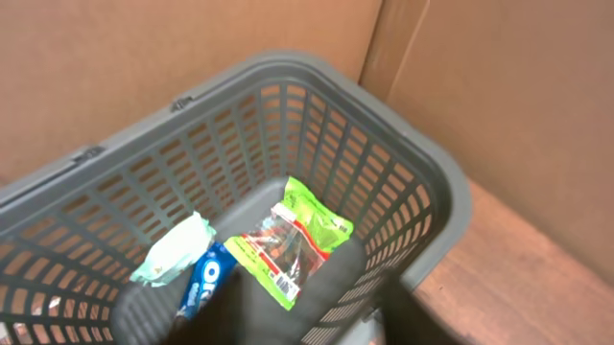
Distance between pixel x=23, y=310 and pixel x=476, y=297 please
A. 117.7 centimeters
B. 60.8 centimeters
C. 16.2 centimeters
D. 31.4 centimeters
B

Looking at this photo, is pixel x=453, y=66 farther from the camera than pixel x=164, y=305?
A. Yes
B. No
A

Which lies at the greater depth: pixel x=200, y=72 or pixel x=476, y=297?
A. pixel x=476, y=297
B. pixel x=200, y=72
A

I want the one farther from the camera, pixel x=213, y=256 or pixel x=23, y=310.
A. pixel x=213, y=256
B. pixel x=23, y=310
A

